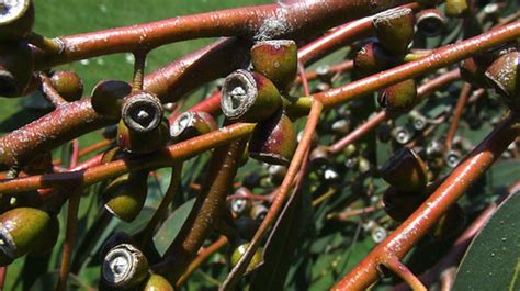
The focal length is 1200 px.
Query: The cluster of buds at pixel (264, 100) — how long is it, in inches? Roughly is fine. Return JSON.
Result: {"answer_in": 1}
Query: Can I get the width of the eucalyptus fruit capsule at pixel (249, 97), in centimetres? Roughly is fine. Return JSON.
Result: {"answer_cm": 1}
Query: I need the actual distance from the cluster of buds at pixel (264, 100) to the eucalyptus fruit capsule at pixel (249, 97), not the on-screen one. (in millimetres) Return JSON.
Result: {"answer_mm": 4}
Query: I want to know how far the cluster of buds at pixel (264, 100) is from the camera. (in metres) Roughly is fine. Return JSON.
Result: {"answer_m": 0.22}
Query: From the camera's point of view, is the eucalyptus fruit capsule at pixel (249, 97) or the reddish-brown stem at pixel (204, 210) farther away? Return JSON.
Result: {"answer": "reddish-brown stem"}
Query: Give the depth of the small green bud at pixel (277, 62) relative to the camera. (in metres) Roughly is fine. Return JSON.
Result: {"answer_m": 0.22}
